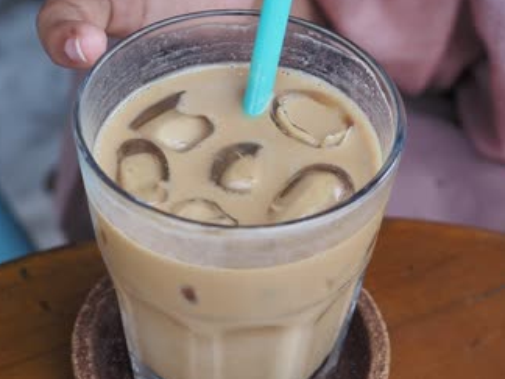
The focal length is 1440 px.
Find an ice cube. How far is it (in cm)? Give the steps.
Position in the image: (310, 192)
Endpoints: (268, 212), (348, 175)
Apparent size = √((348 - 268)² + (212 - 175)²) = 88 px
Actual size ≈ 2.4 cm
Depth = focal length × actual size / apparent size = 1440 × 2.4 / 88 = 39.3 cm
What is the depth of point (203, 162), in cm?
40.8
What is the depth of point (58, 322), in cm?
45.9
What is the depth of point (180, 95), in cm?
43.7
